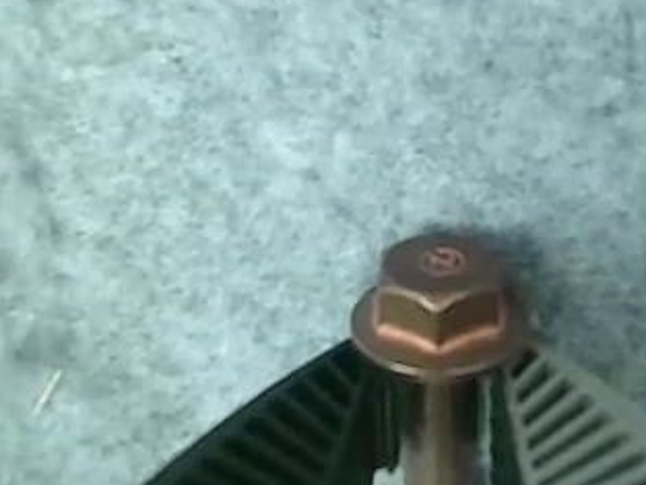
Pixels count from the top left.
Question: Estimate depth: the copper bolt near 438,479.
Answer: 11.8 centimetres

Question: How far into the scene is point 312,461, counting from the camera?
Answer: 10.0 centimetres

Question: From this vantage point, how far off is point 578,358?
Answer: 11.3 centimetres

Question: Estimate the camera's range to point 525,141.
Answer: 10.1 centimetres

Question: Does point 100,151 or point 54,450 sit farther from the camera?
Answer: Point 54,450

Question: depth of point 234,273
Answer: 11.6 centimetres

